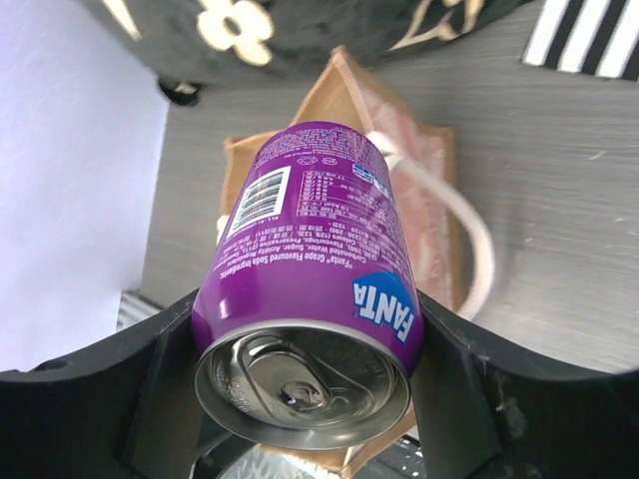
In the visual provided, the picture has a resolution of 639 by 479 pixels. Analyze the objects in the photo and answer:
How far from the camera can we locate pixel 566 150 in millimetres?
434

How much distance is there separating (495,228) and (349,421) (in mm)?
429

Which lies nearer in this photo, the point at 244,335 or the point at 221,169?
the point at 244,335

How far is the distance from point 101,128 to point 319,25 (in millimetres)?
541

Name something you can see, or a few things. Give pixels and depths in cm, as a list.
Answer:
- can [310, 239]: 9.7 cm

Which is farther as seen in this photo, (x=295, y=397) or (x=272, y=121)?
(x=272, y=121)

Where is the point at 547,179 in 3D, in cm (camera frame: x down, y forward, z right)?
(-7.4, 44.4, 26.7)

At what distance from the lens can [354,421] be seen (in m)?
0.11

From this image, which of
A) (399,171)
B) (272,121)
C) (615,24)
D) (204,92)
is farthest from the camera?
(204,92)

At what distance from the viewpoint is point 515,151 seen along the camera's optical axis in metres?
0.46

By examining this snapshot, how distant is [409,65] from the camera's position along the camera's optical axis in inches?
21.19

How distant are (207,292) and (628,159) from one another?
477mm

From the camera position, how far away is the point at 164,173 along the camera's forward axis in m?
0.84

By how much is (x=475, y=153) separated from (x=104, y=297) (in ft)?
2.60

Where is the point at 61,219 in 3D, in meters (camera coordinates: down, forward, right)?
(-0.048, 0.746, -0.485)

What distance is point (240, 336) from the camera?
8.7 centimetres

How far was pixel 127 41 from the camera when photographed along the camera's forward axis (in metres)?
0.57

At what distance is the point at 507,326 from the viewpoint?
465mm
